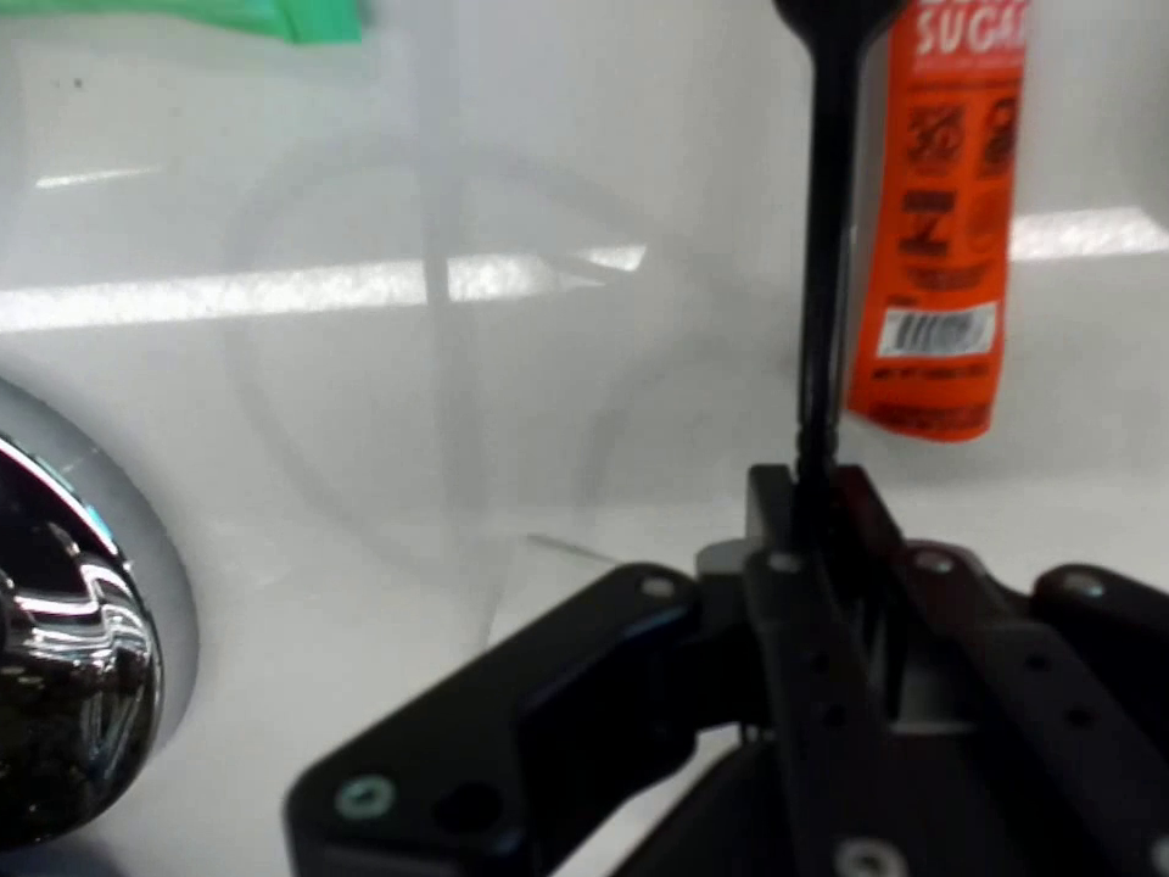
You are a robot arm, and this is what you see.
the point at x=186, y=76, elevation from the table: 0 mm
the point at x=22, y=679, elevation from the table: 15 mm
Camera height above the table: 182 mm
